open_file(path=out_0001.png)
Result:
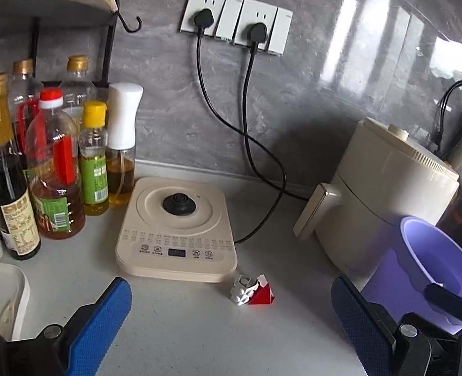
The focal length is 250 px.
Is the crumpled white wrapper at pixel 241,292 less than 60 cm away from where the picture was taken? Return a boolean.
true
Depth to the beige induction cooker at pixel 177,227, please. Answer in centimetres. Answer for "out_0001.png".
about 37.6 cm
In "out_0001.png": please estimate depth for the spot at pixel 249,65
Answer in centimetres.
about 39.4 cm
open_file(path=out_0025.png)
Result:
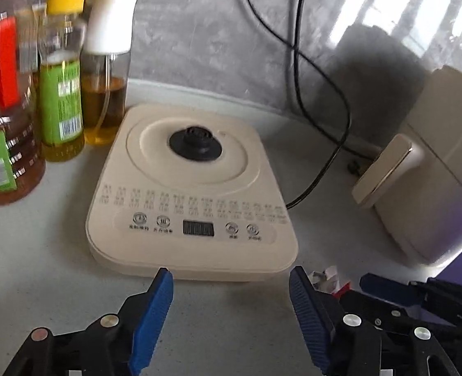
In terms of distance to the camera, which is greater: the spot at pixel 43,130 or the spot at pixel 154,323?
the spot at pixel 43,130
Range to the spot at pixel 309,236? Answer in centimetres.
about 25.8 cm
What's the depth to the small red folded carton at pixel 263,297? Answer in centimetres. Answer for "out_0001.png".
about 31.1 cm
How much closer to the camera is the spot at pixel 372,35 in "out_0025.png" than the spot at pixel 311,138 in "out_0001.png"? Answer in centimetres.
22.3 cm
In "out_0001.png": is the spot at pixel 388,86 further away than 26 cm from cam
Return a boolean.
true
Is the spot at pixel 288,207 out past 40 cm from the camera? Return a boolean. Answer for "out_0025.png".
false
